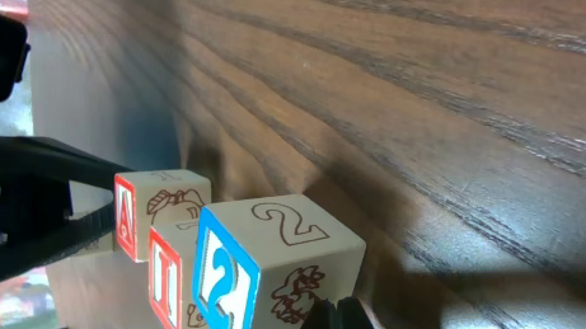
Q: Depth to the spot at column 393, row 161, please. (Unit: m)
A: 0.089 meters
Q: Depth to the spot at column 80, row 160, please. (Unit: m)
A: 0.198 meters
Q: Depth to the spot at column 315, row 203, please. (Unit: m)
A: 0.112 meters
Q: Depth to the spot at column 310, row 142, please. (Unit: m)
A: 0.113 meters
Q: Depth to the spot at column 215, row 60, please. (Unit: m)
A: 0.160 meters
